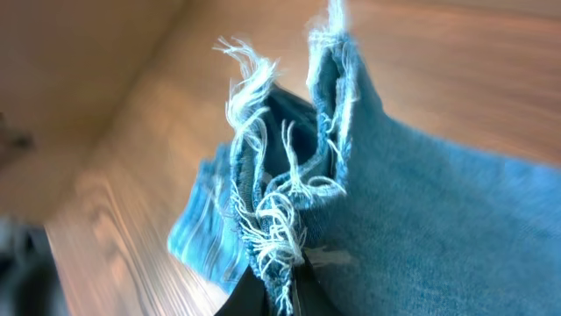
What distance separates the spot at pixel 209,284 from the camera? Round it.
43 centimeters
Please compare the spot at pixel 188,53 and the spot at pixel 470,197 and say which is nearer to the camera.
the spot at pixel 470,197
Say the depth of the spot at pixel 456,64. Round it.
34 centimeters
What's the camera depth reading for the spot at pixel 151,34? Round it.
75 centimeters
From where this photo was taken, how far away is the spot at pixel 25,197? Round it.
72 centimeters
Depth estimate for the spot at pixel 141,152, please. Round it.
65 centimeters
